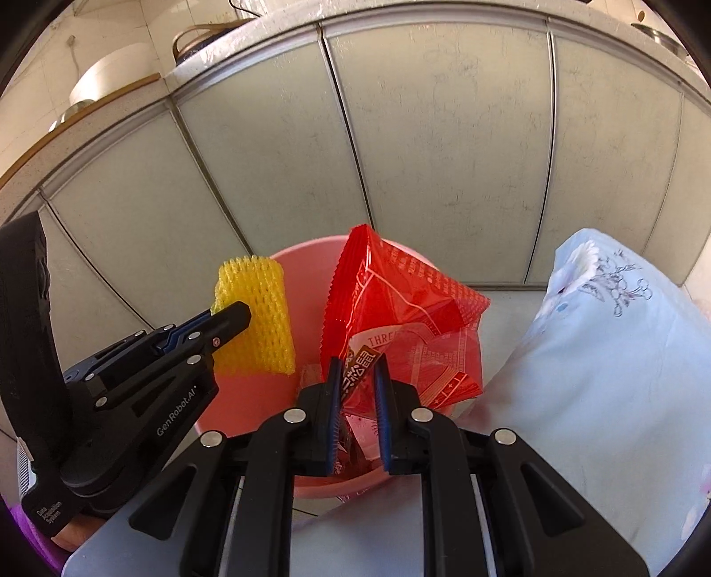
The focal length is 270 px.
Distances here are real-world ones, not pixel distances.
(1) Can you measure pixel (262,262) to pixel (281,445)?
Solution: 0.142 m
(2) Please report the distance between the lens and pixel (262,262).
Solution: 0.182 m
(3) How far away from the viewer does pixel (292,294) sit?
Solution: 0.291 m
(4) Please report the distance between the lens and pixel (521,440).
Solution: 0.060 m
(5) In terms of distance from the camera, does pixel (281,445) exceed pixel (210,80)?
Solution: no
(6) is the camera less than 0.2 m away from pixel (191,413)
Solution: yes
